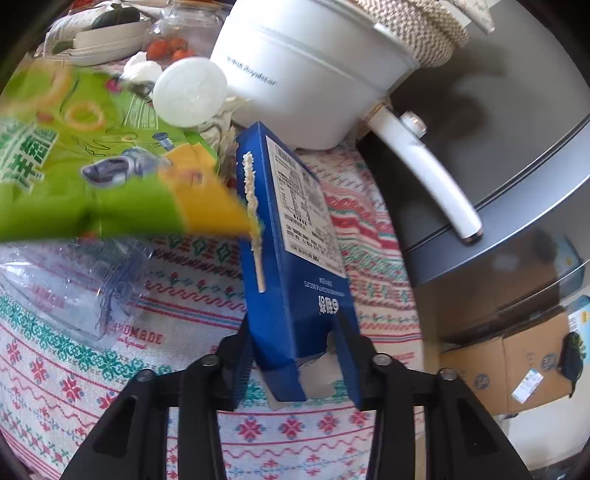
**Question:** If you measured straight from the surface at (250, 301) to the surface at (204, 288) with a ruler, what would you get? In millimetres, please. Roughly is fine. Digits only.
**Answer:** 49

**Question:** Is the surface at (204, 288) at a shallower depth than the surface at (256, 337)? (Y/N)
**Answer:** N

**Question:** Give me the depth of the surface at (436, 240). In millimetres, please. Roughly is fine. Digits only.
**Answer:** 310

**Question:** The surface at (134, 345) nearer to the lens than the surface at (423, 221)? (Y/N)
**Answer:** Y

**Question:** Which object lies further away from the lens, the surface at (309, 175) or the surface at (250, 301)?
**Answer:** surface at (309, 175)

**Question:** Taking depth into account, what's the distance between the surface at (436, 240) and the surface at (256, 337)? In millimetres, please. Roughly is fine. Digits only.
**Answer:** 327

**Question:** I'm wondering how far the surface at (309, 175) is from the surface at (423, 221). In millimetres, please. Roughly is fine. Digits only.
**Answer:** 270

